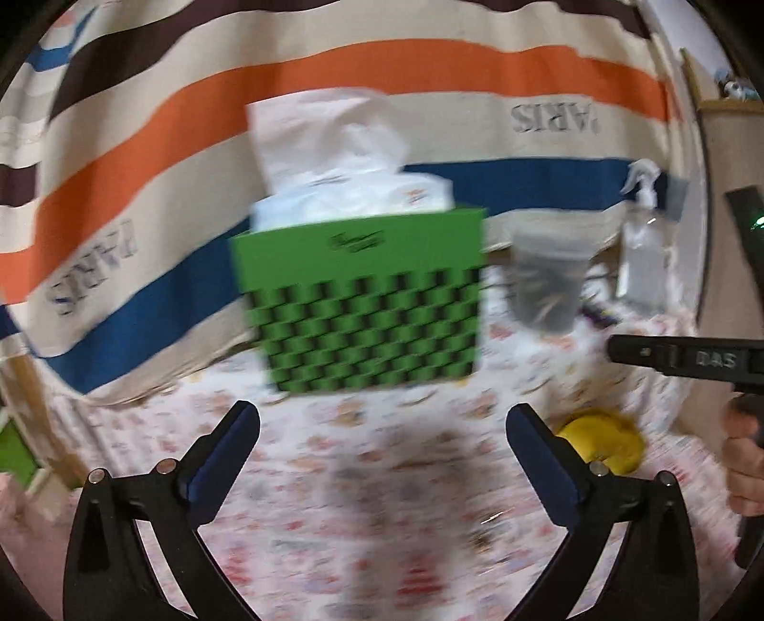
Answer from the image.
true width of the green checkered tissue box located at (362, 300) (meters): 0.169
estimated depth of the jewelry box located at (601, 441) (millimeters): 255
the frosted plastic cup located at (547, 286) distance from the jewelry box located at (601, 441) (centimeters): 20.7
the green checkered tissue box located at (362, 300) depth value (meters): 0.199
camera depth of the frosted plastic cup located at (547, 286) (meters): 0.255
